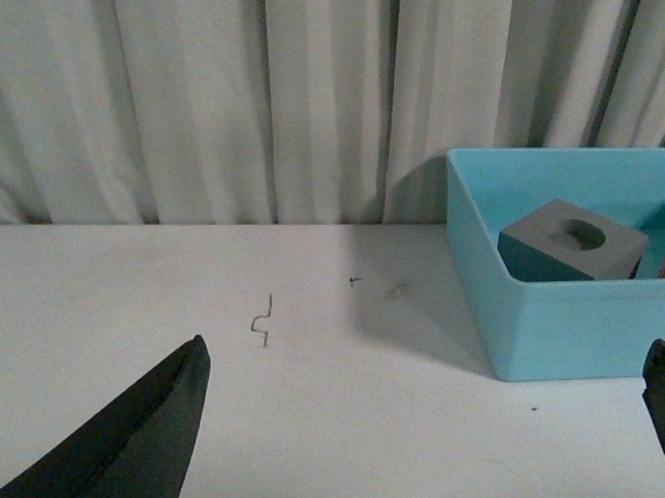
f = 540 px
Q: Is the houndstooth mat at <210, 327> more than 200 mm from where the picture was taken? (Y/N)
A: The camera can't see the houndstooth mat from here.
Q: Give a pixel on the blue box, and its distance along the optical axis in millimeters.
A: <610, 319>, 371 mm
